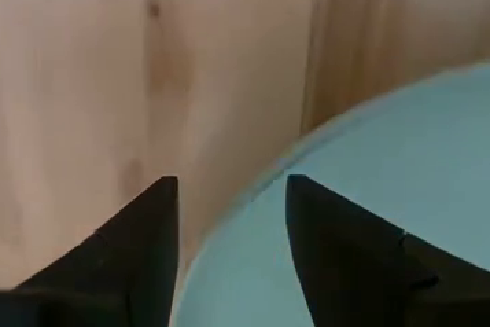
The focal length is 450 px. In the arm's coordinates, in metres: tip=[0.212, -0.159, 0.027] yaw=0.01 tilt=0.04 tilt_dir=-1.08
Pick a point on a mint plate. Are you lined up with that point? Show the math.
Mint plate: at (433, 202)
Where the gripper would land: (218, 142)
Error right in the picture ≈ 0.070 m
Error up in the picture ≈ -0.020 m
Picture right, in the arm's axes = (cos(yaw), sin(yaw)) = (cos(0.01), sin(0.01)) = (1.000, 0.010)
Picture up, in the arm's axes = (-sin(yaw), cos(yaw)) = (-0.010, 1.000)
Move = error right × picture right + error up × picture up = 0.070 × (1.000, 0.010) + (-0.020) × (-0.010, 1.000) = (0.070, -0.019) m
Target = tip + move = (0.212, -0.159) + (0.070, -0.019) = (0.282, -0.178) m
Distance to move = √(0.070² + (-0.019)²) = 0.073 m
Lined up (within 0.02 m)? 0.073 ≥ 0.02, so no
